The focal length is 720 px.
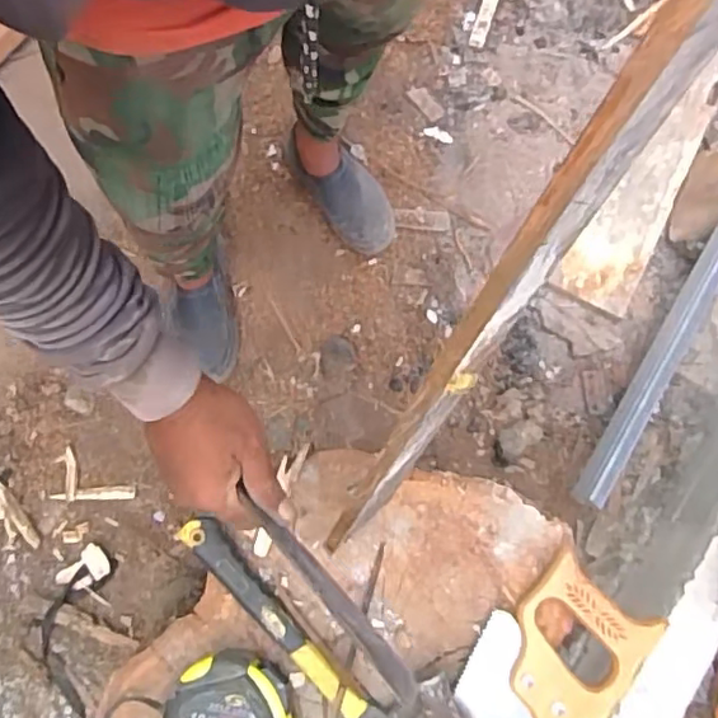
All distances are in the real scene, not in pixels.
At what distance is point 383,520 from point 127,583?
688mm

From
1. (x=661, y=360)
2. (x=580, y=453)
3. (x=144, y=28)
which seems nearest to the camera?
(x=144, y=28)

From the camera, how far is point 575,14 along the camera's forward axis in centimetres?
140.7

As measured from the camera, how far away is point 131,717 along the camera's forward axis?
634 mm

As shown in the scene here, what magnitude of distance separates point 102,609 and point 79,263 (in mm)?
876

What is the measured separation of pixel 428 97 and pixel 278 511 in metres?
1.028

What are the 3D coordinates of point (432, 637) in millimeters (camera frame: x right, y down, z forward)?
(64, 244, 640)

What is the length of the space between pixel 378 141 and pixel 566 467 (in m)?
0.675

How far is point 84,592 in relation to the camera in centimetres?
115.6

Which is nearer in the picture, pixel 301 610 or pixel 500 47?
pixel 301 610

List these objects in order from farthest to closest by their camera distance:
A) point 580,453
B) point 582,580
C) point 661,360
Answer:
point 580,453 > point 661,360 > point 582,580

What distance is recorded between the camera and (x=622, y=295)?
1.266 meters

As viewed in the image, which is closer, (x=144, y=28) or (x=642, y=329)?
(x=144, y=28)

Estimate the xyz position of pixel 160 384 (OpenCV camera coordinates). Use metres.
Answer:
(-0.141, 0.018, 0.503)

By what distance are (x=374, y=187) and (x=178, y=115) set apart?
696mm

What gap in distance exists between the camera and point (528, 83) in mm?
1357

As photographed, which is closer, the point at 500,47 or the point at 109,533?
the point at 109,533

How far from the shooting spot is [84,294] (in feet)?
1.505

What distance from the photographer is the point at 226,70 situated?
59.5cm

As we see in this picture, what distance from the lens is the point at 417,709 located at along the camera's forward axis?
620 mm

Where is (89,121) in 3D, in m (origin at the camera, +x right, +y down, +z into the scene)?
(-0.235, -0.207, 0.608)

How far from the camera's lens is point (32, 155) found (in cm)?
42.0

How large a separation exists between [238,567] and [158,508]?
0.609 metres
